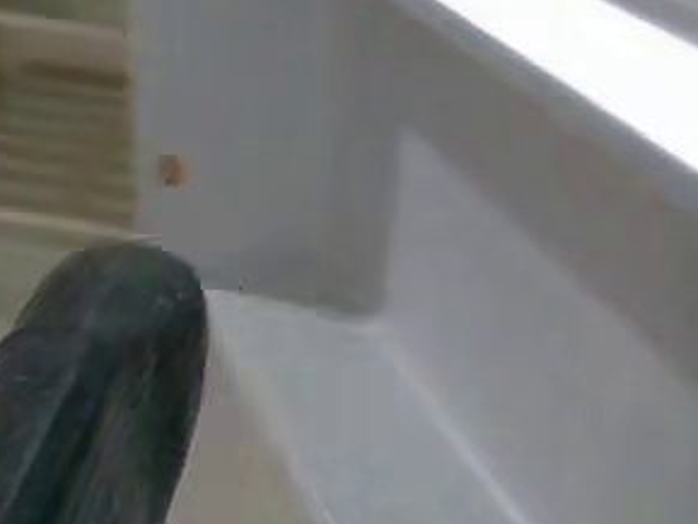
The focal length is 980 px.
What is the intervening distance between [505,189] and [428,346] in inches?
4.16

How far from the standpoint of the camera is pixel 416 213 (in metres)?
0.40

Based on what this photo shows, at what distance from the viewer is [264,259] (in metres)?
0.47

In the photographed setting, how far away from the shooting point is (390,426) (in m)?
0.41

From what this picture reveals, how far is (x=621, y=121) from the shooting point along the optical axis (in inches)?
5.62

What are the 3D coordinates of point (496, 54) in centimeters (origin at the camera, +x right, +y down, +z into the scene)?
(2.7, -3.8, 17.6)

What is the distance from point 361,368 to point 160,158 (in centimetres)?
13.4

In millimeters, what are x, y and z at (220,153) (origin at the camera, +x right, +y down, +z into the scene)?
(-59, -50, 445)

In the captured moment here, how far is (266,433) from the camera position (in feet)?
1.40

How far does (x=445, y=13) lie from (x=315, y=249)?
0.915 ft

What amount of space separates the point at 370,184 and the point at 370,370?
3.33 inches

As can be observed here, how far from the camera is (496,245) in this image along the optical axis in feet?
1.16

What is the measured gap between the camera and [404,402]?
424 millimetres

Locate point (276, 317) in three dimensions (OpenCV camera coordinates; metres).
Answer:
(-0.035, 0.027, 0.472)

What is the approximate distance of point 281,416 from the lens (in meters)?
0.42

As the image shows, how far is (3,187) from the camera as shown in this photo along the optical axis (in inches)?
31.54
